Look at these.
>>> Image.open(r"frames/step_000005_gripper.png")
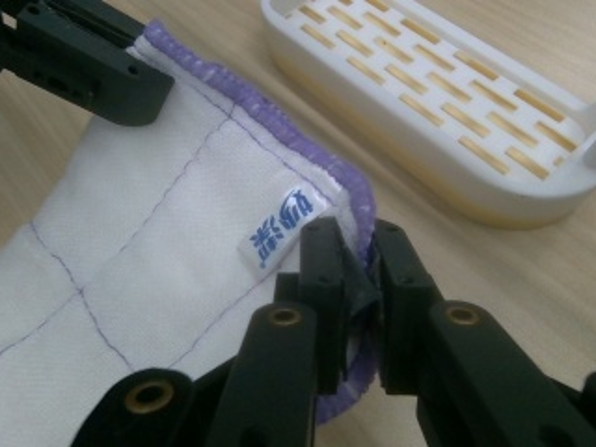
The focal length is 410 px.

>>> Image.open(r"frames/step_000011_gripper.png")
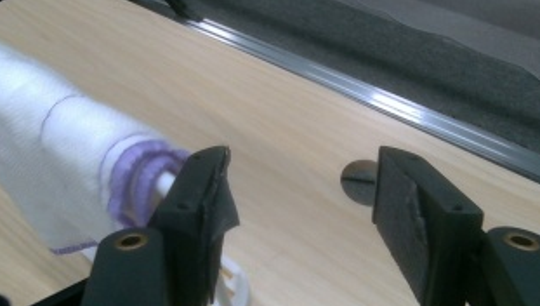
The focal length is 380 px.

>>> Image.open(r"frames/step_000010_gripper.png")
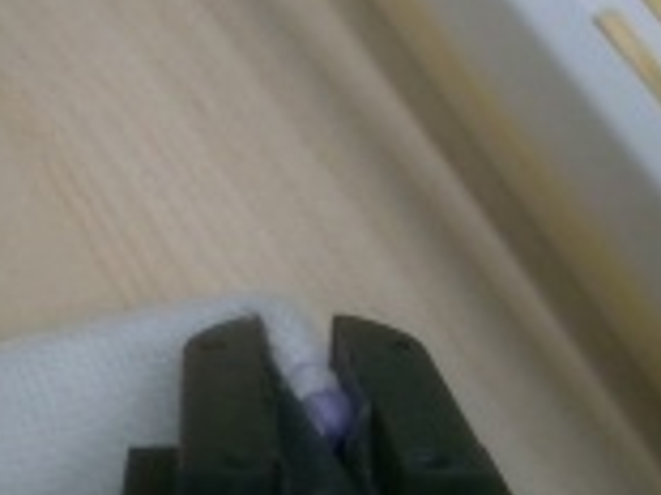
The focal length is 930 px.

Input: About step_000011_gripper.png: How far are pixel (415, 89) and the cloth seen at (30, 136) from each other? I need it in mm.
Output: 1270mm.
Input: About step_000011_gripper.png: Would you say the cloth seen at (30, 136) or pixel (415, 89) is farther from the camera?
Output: Pixel (415, 89).
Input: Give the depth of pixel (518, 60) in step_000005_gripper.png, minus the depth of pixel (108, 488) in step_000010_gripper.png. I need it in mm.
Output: 100mm.
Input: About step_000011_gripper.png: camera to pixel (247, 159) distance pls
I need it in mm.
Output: 365mm.
